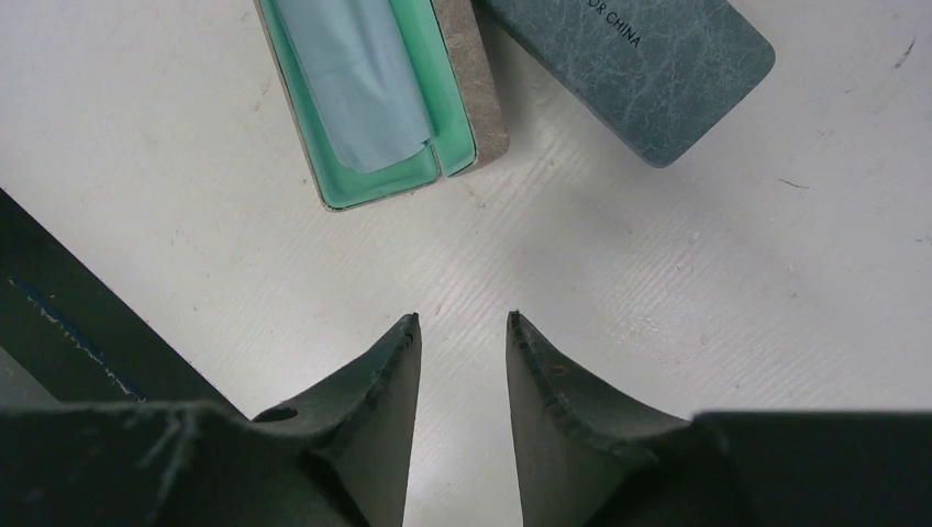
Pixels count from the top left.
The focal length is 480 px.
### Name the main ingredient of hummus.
chickpeas

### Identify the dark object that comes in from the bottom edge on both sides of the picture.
It is the pair of black fingers of the gripper.

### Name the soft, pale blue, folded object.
a folded cloth

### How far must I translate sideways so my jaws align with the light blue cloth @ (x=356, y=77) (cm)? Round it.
Left by 6 centimeters.

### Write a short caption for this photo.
Two cases on a scuffed white surface

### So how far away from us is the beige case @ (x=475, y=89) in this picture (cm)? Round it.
Roughly 20 centimeters.

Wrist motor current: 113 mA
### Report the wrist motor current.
113 mA

